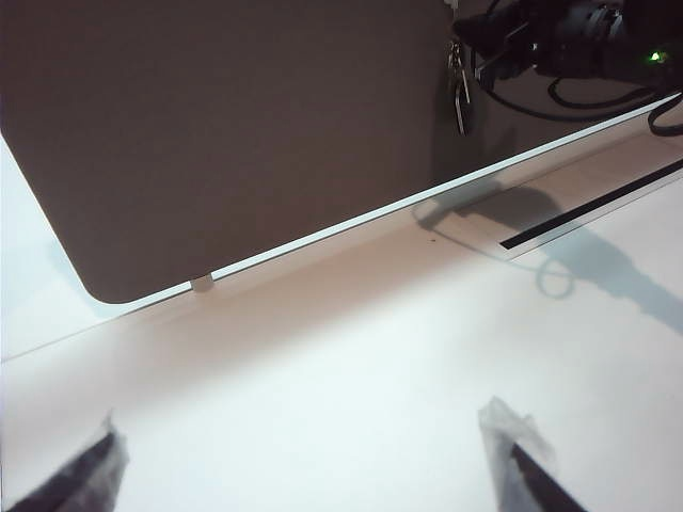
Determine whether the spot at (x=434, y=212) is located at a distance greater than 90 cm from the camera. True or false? false
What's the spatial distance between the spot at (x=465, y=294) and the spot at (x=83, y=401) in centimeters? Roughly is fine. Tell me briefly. They're about 38 cm apart.
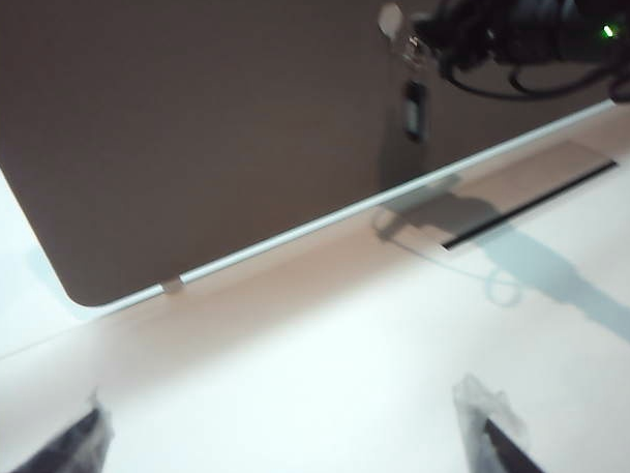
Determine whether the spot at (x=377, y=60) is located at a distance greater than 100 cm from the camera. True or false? false
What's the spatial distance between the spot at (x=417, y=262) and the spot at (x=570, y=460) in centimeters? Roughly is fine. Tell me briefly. They're about 27 cm apart.
